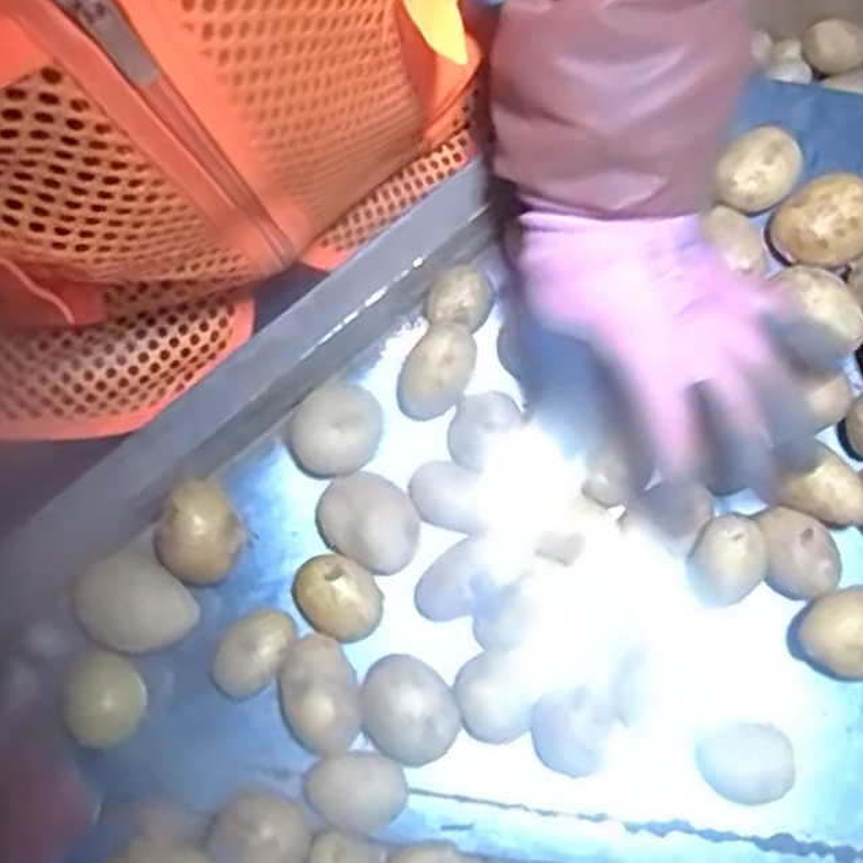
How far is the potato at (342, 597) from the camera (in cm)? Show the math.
Endpoints: (293, 597), (383, 597)
Actual size: about 4.4 cm
Size in pixels = 383 - 293 = 90 px
Focal length: about 960 px
Distance = focal length * actual size / size in pixels = 960 * 4.4 / 90 = 46.9 cm
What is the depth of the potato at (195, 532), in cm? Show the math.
Endpoints: (200, 479), (200, 586)
Actual size: about 5.2 cm
Size in pixels = 586 - 479 = 107 px
Distance = focal length * actual size / size in pixels = 960 * 5.2 / 107 = 46.7 cm
